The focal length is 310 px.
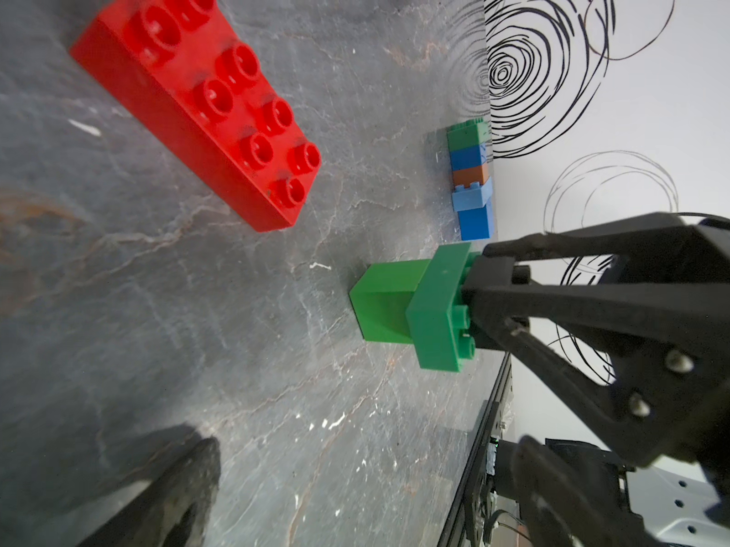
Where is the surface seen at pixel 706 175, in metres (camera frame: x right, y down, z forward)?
(0.541, -0.146, 0.487)

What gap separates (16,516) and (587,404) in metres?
0.16

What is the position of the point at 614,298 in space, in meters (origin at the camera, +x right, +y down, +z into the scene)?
(0.081, 0.008, 0.100)

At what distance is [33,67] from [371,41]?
0.18 m

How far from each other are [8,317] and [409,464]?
0.755 ft

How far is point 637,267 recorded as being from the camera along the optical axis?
136 mm

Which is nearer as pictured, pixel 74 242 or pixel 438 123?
pixel 74 242

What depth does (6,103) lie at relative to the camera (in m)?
0.06

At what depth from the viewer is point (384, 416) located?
0.20 metres

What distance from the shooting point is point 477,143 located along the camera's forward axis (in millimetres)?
322

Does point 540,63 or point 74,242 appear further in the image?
point 540,63

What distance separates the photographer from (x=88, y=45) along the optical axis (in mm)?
69

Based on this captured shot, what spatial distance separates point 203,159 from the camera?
0.297ft

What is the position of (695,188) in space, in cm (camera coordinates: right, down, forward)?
(53.2, -12.9, 49.6)

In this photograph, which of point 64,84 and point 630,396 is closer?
point 64,84

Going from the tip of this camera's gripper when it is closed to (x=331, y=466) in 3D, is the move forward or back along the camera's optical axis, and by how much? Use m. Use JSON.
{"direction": "forward", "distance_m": 0.053}

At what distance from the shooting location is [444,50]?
0.34 m

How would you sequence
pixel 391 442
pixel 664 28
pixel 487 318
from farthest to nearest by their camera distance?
pixel 664 28 → pixel 391 442 → pixel 487 318

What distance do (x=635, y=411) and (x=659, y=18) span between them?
2.219 feet

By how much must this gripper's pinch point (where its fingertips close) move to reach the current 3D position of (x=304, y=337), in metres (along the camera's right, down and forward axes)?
(-0.027, -0.025, 0.042)

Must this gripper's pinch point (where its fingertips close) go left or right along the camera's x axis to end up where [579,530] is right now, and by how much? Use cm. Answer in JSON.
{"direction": "right", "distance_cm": 4.7}

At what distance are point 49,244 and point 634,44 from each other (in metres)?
0.76

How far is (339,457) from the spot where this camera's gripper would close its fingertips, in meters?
0.07

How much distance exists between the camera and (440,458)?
0.28 meters

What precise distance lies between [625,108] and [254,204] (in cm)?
68.1

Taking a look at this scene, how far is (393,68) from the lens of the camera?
225 millimetres

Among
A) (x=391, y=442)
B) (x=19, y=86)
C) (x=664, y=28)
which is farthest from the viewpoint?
(x=664, y=28)
